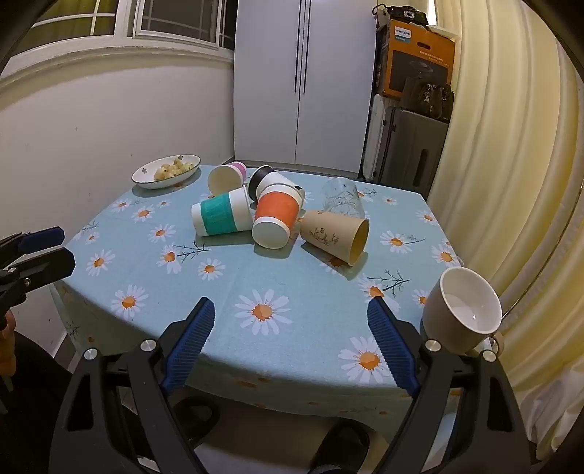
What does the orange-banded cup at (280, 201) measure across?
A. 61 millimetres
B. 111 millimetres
A
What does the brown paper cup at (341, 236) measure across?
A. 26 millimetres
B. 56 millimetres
B
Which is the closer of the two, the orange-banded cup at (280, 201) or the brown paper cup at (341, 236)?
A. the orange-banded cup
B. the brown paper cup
B
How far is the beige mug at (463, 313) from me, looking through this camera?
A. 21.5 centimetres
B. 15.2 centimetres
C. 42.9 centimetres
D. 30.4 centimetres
A
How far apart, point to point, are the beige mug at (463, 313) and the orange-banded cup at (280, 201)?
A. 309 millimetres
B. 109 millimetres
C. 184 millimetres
A
